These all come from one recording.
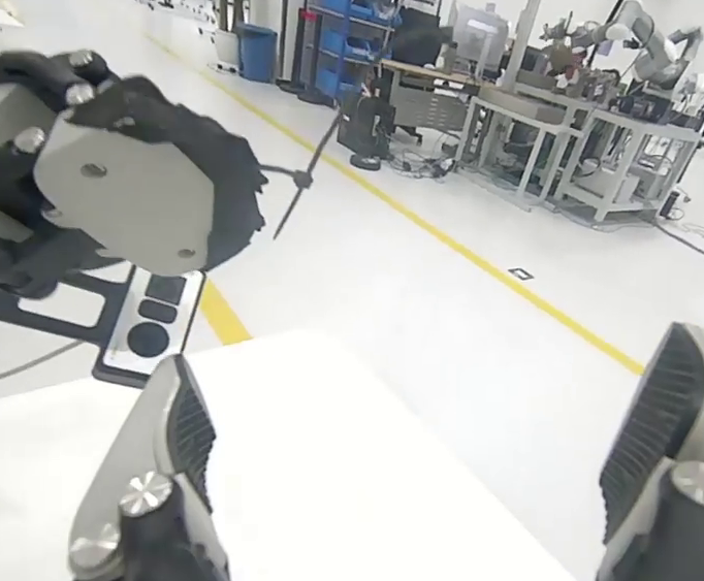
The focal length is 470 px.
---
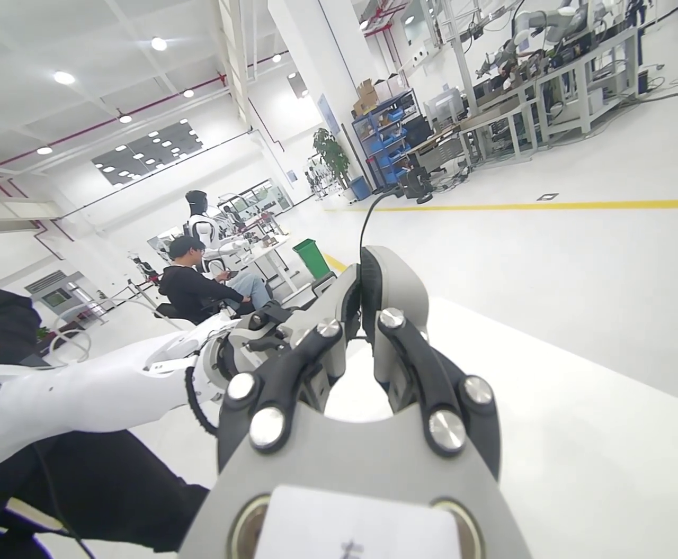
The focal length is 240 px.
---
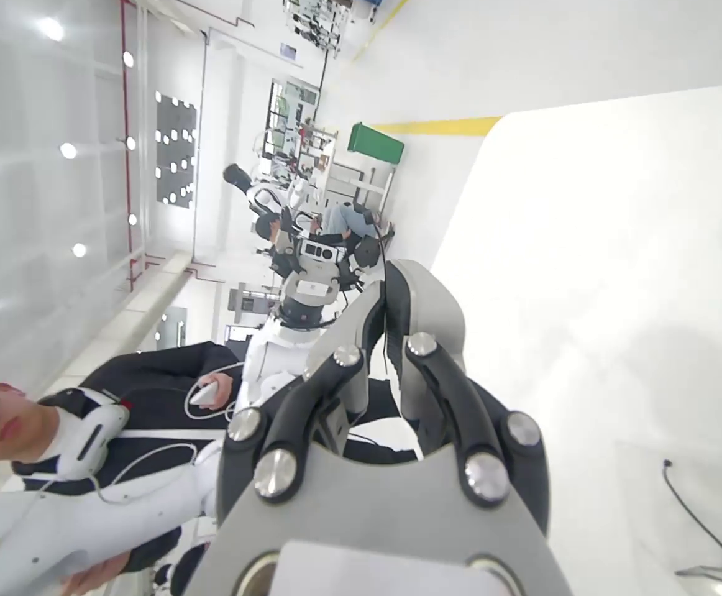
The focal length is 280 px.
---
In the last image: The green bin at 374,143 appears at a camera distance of 2.3 m.
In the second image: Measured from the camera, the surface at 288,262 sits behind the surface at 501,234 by 1.9 m.
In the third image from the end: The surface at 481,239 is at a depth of 2.9 m.
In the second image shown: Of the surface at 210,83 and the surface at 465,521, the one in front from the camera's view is the surface at 465,521.
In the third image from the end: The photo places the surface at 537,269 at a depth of 2.6 m.
